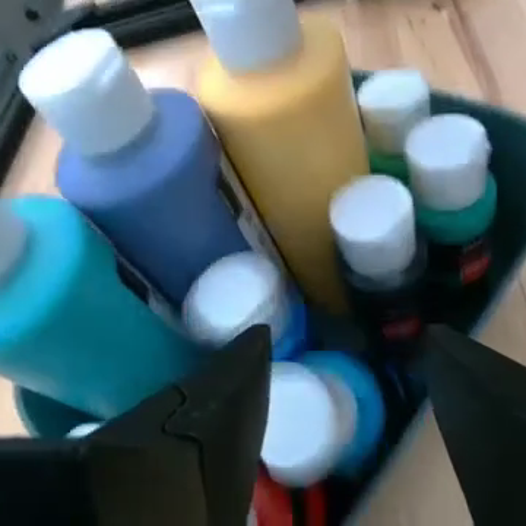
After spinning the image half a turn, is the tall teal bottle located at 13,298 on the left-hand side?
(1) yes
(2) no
(2)
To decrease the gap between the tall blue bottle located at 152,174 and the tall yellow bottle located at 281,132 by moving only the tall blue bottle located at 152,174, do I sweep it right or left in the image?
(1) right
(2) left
(1)
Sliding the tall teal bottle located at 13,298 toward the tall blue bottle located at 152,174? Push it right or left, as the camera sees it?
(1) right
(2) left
(1)
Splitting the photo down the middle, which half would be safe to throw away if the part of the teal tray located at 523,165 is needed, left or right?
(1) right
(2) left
(2)
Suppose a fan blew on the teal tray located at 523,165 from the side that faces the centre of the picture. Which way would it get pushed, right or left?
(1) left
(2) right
(2)
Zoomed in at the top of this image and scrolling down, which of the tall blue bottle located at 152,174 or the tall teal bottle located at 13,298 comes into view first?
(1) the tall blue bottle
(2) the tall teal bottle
(1)
